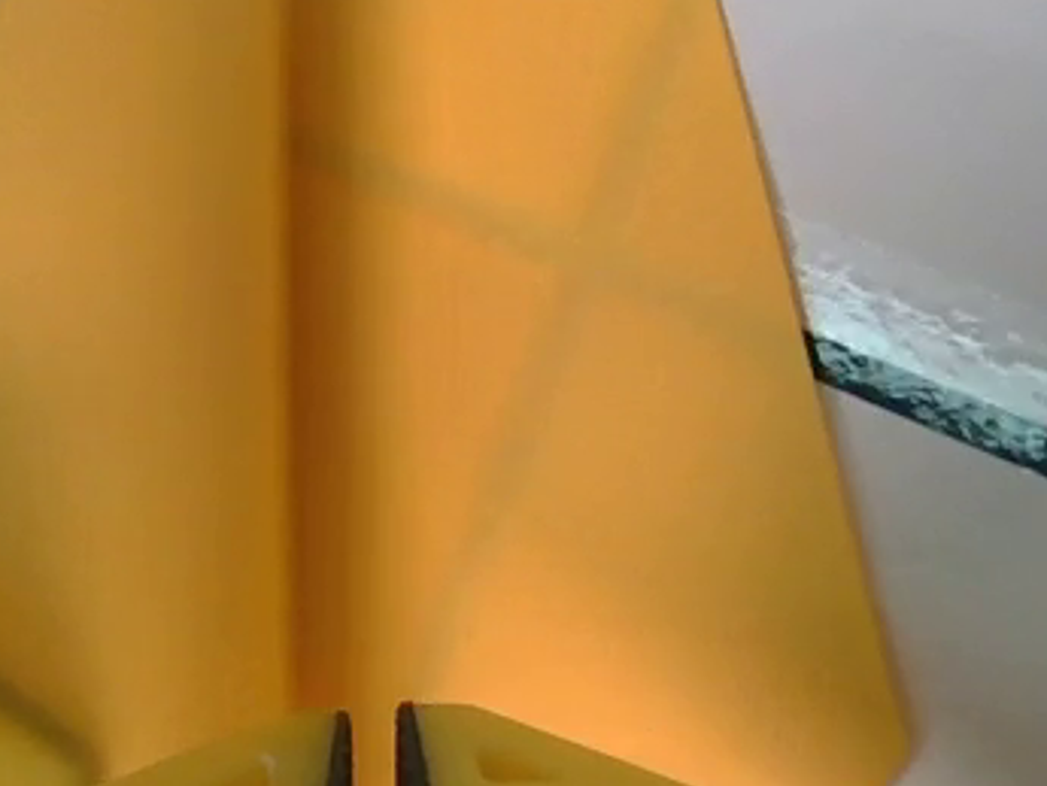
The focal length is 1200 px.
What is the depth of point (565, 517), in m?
0.129
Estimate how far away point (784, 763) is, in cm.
11.4
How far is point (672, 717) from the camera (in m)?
0.121
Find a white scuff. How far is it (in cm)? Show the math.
Pixel: (1002, 377)
Opposite edges: (954, 433), (1009, 302)
Apparent span = √((1009 - 954)² + (433 - 302)²) = 142 px
True span ≈ 1.2 cm
Depth = focal length × true span / apparent span = 1200 × 1.2 / 142 = 10.1 cm
